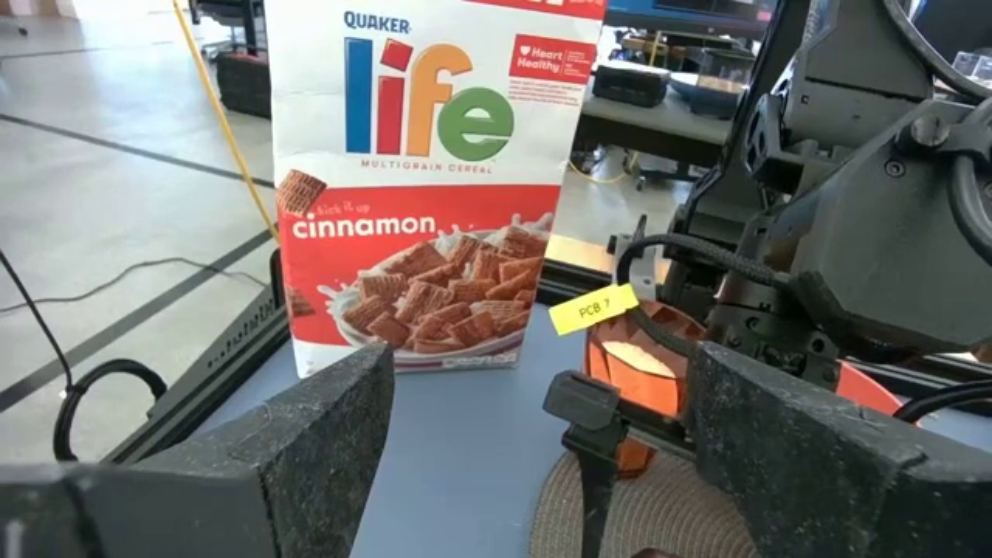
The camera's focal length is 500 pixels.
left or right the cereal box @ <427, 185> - left
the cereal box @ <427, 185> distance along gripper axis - 9.8 in
